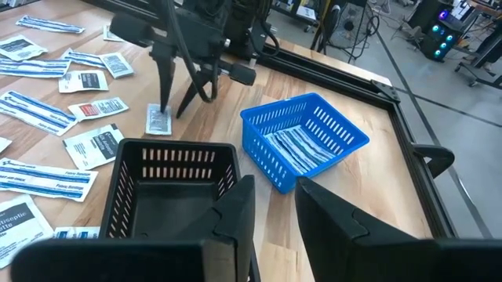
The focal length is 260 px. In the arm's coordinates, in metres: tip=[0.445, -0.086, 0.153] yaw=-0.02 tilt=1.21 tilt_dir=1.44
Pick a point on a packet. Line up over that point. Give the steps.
Packet: pixel (159, 121)
Spot straight below the gripper: below the picture
Error right in the picture: about -0.095 m
Error up in the picture: about 0.204 m
Picture right, in the arm's axes = (cos(yaw), sin(yaw)) = (cos(-0.02), sin(-0.02)) = (1.000, -0.020)
Picture up, in the arm's axes = (-sin(yaw), cos(yaw)) = (0.020, 1.000)
Move = error right * picture right + error up * picture up = -0.095 * (1.000, -0.020) + 0.204 * (0.020, 1.000) = (-0.091, 0.206) m
New position = tip + move = (0.445, -0.086) + (-0.091, 0.206) = (0.354, 0.120) m
Distance to move = sqrt((-0.091)^2 + 0.206^2) = 0.225 m
Lined up already (within 0.02 m)? 0.225 >= 0.02, so no
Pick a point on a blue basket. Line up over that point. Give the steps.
Blue basket: pixel (305, 137)
Spot straight below the gripper: below the picture
Error right in the picture: about 0.121 m
Error up in the picture: about 0.233 m
Picture right, in the arm's axes = (cos(yaw), sin(yaw)) = (cos(-0.02), sin(-0.02)) = (1.000, -0.020)
Picture up, in the arm's axes = (-sin(yaw), cos(yaw)) = (0.020, 1.000)
Move = error right * picture right + error up * picture up = 0.121 * (1.000, -0.020) + 0.233 * (0.020, 1.000) = (0.126, 0.231) m
New position = tip + move = (0.445, -0.086) + (0.126, 0.231) = (0.571, 0.145) m
Distance to move = sqrt(0.126^2 + 0.231^2) = 0.263 m
Lined up already (within 0.02 m)? 0.263 >= 0.02, so no
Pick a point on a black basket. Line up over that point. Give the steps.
Black basket: pixel (173, 188)
Spot straight below the gripper: below the picture
Error right in the picture: about -0.053 m
Error up in the picture: about 0.103 m
Picture right, in the arm's axes = (cos(yaw), sin(yaw)) = (cos(-0.02), sin(-0.02)) = (1.000, -0.020)
Picture up, in the arm's axes = (-sin(yaw), cos(yaw)) = (0.020, 1.000)
Move = error right * picture right + error up * picture up = -0.053 * (1.000, -0.020) + 0.103 * (0.020, 1.000) = (-0.051, 0.104) m
New position = tip + move = (0.445, -0.086) + (-0.051, 0.104) = (0.394, 0.018) m
Distance to move = sqrt((-0.051)^2 + 0.104^2) = 0.116 m
Lined up already (within 0.02 m)? 0.116 >= 0.02, so no
